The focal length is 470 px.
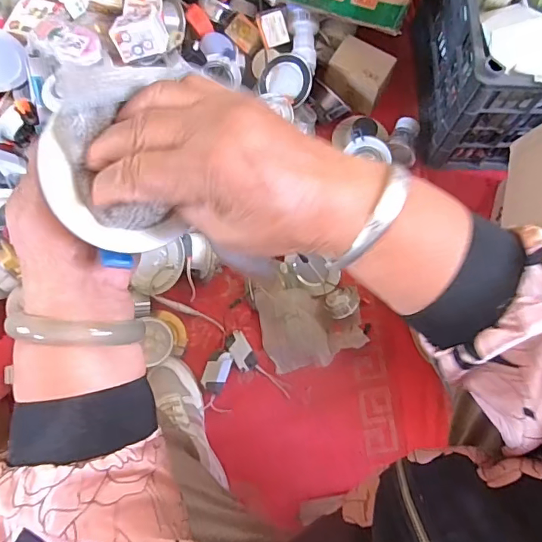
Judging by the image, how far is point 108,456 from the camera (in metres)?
0.263

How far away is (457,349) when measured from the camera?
0.850 ft

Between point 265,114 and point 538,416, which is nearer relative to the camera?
point 265,114

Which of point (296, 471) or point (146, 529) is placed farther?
point (296, 471)

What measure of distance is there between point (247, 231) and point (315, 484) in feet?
2.203

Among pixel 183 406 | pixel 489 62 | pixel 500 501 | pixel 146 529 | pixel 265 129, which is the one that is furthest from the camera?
pixel 183 406

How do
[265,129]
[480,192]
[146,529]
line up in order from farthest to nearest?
[480,192]
[146,529]
[265,129]

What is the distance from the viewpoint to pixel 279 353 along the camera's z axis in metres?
0.790

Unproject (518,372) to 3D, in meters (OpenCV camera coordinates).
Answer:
(0.137, 0.056, 0.256)

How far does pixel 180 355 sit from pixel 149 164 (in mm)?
647

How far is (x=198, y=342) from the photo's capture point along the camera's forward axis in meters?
0.818

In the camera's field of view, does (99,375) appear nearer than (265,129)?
No

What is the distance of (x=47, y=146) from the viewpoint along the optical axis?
0.237 metres

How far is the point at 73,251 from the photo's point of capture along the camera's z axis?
10.55 inches

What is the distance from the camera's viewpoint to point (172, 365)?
769 mm

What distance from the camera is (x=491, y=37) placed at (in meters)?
0.597

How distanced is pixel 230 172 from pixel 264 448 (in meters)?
0.679

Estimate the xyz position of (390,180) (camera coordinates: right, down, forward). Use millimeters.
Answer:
(61, -46, 235)

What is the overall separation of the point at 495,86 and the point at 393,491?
56.5cm

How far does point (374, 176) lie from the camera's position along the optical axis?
233 mm

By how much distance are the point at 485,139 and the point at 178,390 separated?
0.660 m

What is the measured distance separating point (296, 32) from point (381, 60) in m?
0.160

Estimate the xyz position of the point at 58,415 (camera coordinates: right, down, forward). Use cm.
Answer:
(-11.2, 7.6, 26.3)
